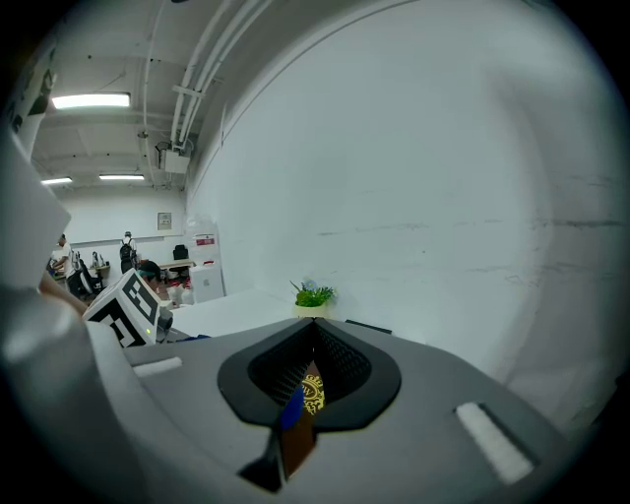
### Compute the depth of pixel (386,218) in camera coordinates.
37.9 cm.

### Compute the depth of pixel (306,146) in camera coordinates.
53.0 cm.

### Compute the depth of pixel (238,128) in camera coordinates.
96.5 cm.

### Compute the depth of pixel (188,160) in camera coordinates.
232.1 cm.

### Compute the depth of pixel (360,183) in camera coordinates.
41.4 cm.

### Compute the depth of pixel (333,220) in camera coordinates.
48.8 cm.

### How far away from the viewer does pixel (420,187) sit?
31.3 cm.

